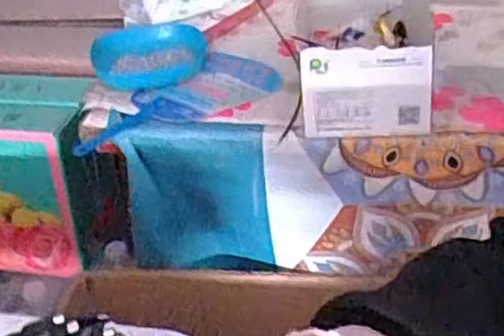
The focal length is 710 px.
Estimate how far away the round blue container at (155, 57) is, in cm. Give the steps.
Opposite edges: (91, 63), (208, 50)
Real span ≈ 14.6 cm
Apparent span = √((208 − 91)² + (63 − 50)²) = 118 px
Depth = focal length × real span ÷ apparent span = 710 × 14.6 ÷ 118 = 87.8 cm
